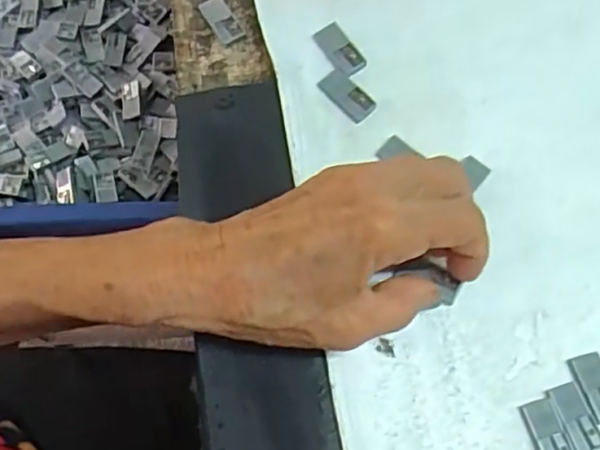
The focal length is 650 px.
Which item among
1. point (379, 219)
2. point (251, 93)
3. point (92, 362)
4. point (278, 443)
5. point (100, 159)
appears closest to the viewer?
point (379, 219)

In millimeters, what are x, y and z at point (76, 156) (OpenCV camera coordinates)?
(-151, -46, 437)

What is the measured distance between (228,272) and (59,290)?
0.065m

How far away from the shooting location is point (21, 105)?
45.5 cm

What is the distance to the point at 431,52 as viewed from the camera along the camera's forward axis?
12.95 inches

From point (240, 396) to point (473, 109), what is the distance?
17.5cm

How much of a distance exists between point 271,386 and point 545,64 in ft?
0.685

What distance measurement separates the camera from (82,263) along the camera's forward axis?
24.4 centimetres

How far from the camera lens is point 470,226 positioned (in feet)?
0.815

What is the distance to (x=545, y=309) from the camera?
289 millimetres

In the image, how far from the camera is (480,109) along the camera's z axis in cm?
32.1

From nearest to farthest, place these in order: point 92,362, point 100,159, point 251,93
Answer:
point 251,93 → point 92,362 → point 100,159

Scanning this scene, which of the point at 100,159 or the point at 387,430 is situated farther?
the point at 100,159

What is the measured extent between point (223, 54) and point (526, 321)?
0.625 feet

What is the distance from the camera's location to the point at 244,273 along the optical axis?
232mm

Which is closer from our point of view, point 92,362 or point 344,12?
point 344,12

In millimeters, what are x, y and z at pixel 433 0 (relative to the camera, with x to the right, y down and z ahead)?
(69, -116, 341)

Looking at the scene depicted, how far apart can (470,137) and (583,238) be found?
2.72 inches

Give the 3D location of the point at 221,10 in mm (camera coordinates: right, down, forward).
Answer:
(-40, -109, 332)

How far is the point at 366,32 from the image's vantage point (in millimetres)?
327

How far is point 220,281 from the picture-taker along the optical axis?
0.758 feet

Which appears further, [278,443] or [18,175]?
[18,175]

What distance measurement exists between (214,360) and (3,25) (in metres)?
0.344
